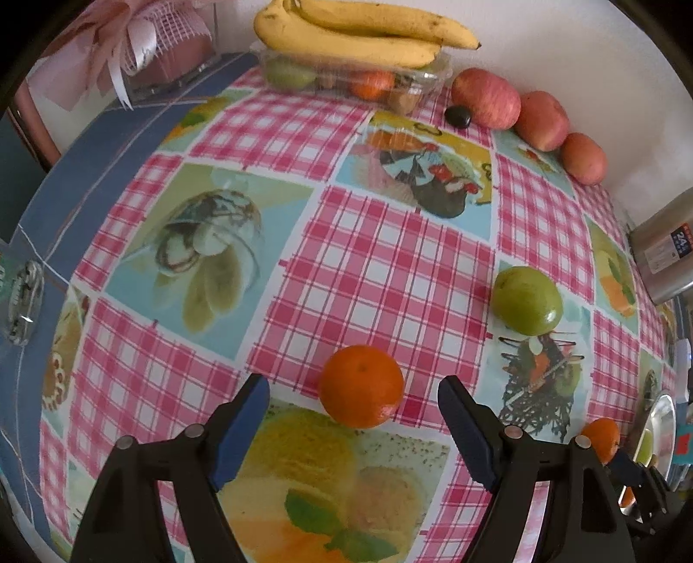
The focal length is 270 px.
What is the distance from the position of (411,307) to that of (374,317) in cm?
2.1

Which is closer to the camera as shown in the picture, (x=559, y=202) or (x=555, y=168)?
(x=559, y=202)

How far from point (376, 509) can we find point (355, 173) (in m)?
0.204

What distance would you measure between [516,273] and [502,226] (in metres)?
0.063

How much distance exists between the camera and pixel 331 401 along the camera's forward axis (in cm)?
10.1

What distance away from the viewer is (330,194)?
6.20 inches

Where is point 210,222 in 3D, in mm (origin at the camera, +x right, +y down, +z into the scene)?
(-88, -51, 144)

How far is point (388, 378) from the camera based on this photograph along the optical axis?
0.104 metres

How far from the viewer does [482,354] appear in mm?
140

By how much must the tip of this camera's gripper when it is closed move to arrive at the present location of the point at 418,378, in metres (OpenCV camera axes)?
(0.035, 0.004, 0.001)

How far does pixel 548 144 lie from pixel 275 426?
14.71 inches

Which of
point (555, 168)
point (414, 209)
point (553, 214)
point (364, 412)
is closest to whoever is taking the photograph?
point (364, 412)

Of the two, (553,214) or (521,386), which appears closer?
(521,386)

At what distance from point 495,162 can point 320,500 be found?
0.285m

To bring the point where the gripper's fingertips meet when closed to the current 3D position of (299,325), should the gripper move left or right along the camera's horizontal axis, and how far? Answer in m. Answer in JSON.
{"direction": "left", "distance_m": 0.026}

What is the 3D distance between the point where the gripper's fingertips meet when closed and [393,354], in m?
0.024

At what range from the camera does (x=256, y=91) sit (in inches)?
7.66

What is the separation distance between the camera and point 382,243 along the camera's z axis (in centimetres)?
15.2

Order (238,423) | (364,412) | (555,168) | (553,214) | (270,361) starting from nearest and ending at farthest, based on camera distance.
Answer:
(238,423), (364,412), (270,361), (553,214), (555,168)

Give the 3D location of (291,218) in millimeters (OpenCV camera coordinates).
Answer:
(-36, -51, 150)

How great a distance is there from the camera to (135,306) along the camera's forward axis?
0.400ft

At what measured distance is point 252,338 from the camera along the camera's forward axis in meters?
0.127

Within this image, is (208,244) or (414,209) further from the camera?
(414,209)

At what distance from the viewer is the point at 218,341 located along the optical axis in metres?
0.124

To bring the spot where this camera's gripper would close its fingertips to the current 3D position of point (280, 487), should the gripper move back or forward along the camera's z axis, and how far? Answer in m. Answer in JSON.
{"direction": "back", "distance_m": 0.024}

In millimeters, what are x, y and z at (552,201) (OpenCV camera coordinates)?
(196, -100, 189)

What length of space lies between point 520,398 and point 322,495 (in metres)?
0.128
